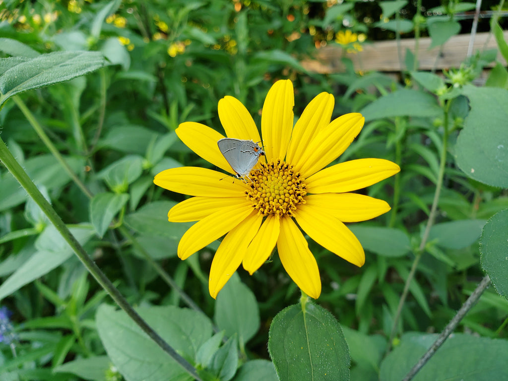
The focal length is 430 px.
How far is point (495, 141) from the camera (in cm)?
14.7
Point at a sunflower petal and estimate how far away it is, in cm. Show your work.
Location: (351, 175)
Edges: (307, 185), (398, 165)
Span in pixels = sqrt((398 - 307)^2 + (185 - 165)^2) = 93 px
Actual span ≈ 3.2 cm
Depth = focal length * actual span / span in pixels = 430 * 3.2 / 93 = 14.8 cm
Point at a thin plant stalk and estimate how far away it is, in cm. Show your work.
Location: (429, 224)
Edges: (388, 350), (447, 102)
Span in pixels = sqrt((447 - 388)^2 + (350 - 102)^2) = 255 px
Actual span ≈ 12.8 cm
Depth = focal length * actual span / span in pixels = 430 * 12.8 / 255 = 21.6 cm
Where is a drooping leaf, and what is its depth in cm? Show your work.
Location: (237, 310)
Edges: (231, 277), (244, 346)
Span in pixels = sqrt((244 - 231)^2 + (346 - 277)^2) = 70 px
Actual span ≈ 3.7 cm
Depth = focal length * actual span / span in pixels = 430 * 3.7 / 70 = 22.7 cm
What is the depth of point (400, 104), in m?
0.205
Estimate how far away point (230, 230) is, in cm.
15.7
